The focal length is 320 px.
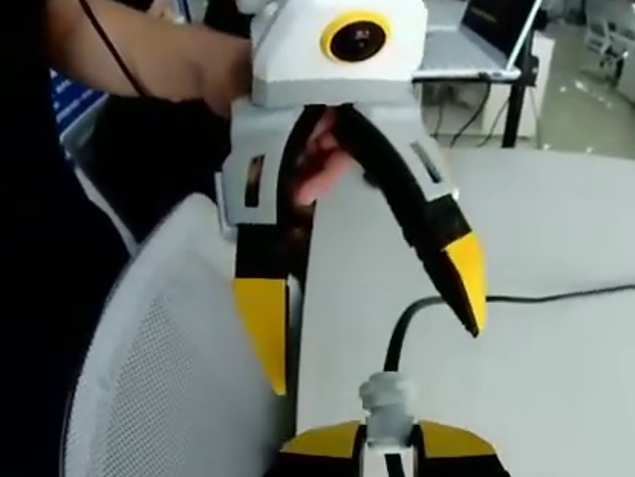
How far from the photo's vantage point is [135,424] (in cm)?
19.6

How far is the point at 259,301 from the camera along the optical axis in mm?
130

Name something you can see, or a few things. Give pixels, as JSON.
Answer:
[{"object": "cable gland", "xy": [387, 402]}]

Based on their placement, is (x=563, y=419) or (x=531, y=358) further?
(x=531, y=358)

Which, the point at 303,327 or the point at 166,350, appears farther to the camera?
the point at 303,327

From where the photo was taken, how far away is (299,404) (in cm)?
28.2

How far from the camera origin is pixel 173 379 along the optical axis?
24.0 cm

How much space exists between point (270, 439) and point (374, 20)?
0.332 m

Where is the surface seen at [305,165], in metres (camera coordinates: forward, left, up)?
(0.186, 0.008, 0.042)

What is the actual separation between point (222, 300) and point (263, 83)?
0.229m

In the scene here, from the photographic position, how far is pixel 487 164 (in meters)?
0.476

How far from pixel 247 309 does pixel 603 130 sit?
308.2 cm

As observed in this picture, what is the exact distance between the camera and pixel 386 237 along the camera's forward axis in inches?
15.93

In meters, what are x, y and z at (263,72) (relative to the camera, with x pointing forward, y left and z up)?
(0.121, 0.025, 0.068)

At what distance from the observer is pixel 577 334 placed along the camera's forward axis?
25.7cm

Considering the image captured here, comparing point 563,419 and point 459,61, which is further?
point 459,61

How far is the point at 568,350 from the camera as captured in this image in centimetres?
24.8

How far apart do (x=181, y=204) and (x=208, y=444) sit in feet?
0.706
